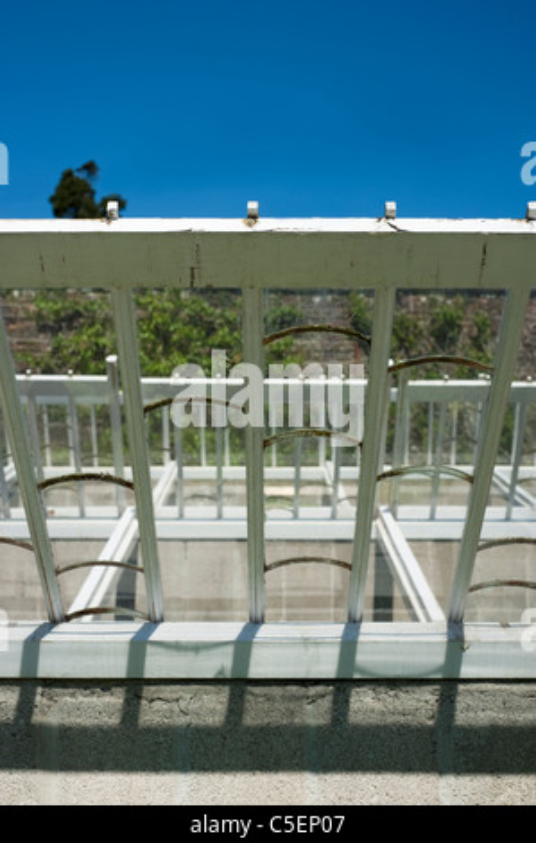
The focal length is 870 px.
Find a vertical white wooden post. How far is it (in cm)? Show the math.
Pixel: (138, 443)
Opposite edges: (121, 289), (156, 619)
Span in pixels = sqrt((156 - 121)**2 + (619 - 289)**2) = 332 px
Physical span ~ 85.0 cm
Depth = focal length * physical span / span in pixels = 870 * 85.0 / 332 = 222.7 cm
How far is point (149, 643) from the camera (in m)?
2.645
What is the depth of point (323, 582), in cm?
306.1
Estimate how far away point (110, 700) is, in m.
2.650
